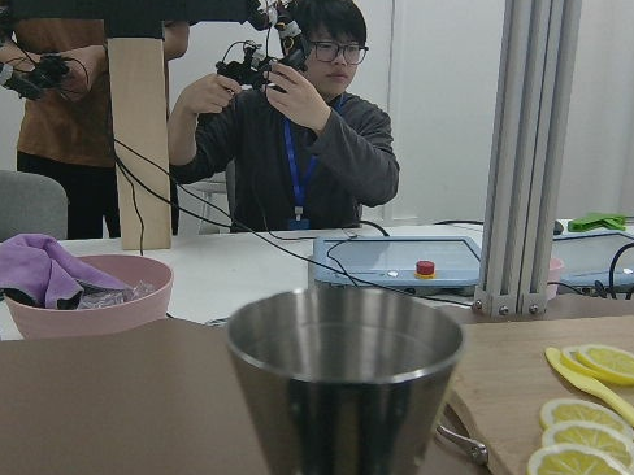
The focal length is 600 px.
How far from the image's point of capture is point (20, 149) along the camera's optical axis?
1.549 m

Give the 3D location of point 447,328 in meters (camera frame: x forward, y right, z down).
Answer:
(0.149, 0.032, 0.022)

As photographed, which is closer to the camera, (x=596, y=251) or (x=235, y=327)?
(x=235, y=327)

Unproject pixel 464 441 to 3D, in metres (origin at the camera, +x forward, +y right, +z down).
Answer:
(0.412, 0.098, 0.136)

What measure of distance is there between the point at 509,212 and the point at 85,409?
1.382 ft

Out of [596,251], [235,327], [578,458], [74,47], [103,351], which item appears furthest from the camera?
[74,47]

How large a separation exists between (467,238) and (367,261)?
0.757 feet

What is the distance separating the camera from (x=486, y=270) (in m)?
0.619

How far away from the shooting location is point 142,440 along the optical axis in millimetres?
416

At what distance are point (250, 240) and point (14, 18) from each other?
0.600 meters

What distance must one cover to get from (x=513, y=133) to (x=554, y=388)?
237 mm

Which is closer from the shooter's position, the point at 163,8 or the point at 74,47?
the point at 163,8

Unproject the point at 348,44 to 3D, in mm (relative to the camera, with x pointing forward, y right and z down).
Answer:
(1271, 67, -408)

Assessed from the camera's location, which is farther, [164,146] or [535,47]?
[164,146]

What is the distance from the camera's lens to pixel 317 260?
103.2cm

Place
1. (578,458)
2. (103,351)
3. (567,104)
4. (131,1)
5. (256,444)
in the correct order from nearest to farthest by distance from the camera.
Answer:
(578,458)
(256,444)
(103,351)
(567,104)
(131,1)

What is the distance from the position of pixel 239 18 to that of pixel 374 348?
1024mm

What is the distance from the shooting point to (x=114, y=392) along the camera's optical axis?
0.474 meters

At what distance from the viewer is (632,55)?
2375 mm

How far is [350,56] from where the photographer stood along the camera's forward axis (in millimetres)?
1285

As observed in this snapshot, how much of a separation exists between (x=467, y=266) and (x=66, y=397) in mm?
706

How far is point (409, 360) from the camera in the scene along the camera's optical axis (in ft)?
0.507

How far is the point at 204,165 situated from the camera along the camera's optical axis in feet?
4.698
